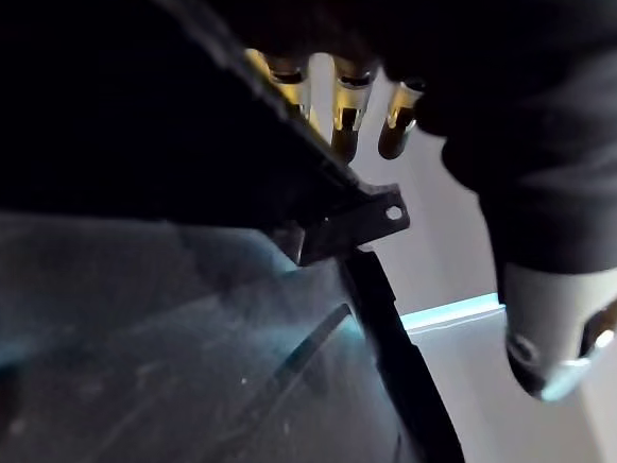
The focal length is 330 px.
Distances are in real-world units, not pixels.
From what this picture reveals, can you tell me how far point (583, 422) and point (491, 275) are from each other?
0.310 meters

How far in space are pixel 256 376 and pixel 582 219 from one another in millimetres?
110

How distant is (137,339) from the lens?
62 mm

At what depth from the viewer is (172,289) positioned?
73 mm

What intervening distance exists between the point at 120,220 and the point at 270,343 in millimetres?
52

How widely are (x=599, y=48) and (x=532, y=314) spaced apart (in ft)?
0.338

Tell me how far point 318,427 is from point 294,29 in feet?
0.423

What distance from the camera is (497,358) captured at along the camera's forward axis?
60.2 cm

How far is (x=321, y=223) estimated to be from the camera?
12.0cm

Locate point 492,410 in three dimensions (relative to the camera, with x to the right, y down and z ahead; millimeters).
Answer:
(351, 342, 611)

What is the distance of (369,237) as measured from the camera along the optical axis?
0.116 m

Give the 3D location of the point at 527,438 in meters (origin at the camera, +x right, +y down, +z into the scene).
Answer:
(0.412, 0.390, 0.597)

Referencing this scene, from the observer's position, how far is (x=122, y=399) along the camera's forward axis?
0.054m

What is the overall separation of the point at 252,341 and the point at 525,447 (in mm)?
767

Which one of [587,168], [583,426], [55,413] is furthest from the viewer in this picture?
[583,426]

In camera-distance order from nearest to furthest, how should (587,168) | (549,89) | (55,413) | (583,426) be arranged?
(55,413)
(549,89)
(587,168)
(583,426)

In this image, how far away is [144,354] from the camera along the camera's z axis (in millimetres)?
62

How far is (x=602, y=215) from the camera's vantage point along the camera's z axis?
0.338ft

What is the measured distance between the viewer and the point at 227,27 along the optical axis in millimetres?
67

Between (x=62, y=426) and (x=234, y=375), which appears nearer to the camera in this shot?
(x=62, y=426)

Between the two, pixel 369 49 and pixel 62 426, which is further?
pixel 369 49

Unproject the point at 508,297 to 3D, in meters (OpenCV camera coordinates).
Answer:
(0.086, 0.029, 0.142)

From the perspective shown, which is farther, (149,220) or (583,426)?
(583,426)
